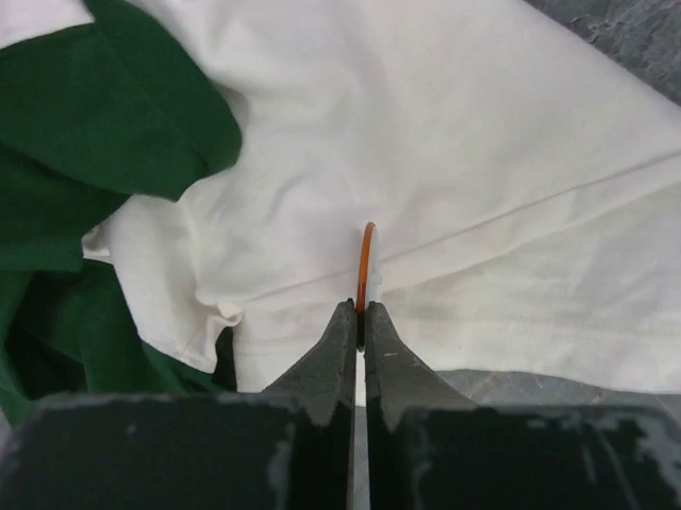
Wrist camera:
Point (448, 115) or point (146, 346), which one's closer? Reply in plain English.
Should be point (448, 115).
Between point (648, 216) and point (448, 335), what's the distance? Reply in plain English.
Around 3.7 in.
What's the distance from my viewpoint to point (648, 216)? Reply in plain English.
The camera is 6.8 in from point (648, 216).
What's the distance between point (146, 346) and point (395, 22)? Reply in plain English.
Around 7.2 in, point to point.
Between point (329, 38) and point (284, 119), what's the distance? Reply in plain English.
Estimated: 1.4 in.
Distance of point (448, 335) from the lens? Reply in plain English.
Approximately 7.8 in.
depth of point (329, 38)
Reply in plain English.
It's roughly 7.0 in from the lens.
